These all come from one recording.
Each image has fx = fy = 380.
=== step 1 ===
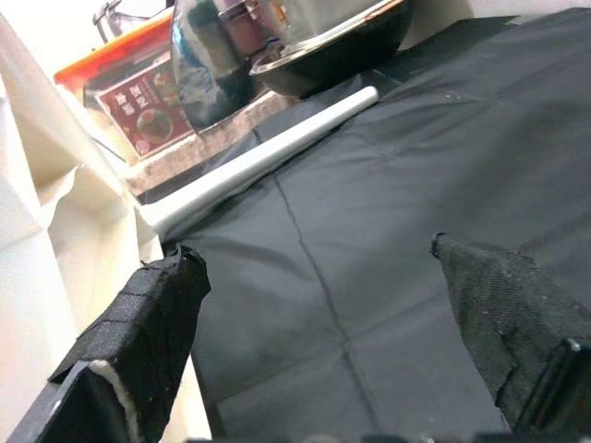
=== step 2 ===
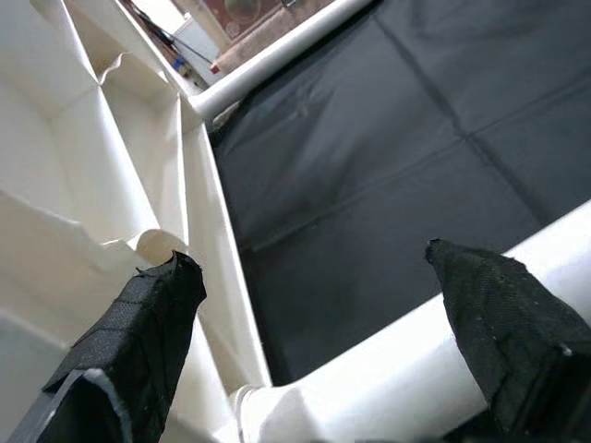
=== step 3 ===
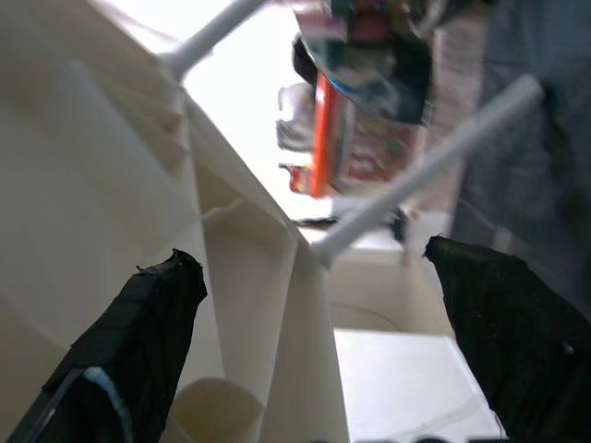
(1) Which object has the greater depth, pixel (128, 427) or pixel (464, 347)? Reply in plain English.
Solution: Pixel (464, 347) is the farther one.
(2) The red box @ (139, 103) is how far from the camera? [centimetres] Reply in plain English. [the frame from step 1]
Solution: The red box @ (139, 103) sits about 96.3 cm away.
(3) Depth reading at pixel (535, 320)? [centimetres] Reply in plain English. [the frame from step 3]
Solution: Its depth is about 6.5 cm.
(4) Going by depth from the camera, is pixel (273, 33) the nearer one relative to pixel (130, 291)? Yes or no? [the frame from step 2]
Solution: No.
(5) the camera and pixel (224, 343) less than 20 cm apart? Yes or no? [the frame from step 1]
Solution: No.
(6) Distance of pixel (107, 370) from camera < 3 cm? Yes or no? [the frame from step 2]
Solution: No.
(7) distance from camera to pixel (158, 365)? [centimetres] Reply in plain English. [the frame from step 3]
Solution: Pixel (158, 365) sits about 7.4 cm away.
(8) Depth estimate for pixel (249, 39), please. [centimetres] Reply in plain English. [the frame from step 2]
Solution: Close to 102.4 cm.
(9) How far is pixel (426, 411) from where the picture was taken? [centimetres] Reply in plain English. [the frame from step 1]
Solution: Looks like 19.2 cm.
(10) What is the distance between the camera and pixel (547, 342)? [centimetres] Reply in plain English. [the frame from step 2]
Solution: 6.1 cm from the camera.
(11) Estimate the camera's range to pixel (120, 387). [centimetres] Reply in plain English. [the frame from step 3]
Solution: 6.2 cm from the camera.
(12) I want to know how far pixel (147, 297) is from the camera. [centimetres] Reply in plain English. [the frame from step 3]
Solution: The camera is 7.3 cm from pixel (147, 297).
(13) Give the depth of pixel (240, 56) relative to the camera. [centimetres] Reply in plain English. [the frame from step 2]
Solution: Approximately 105.2 cm.
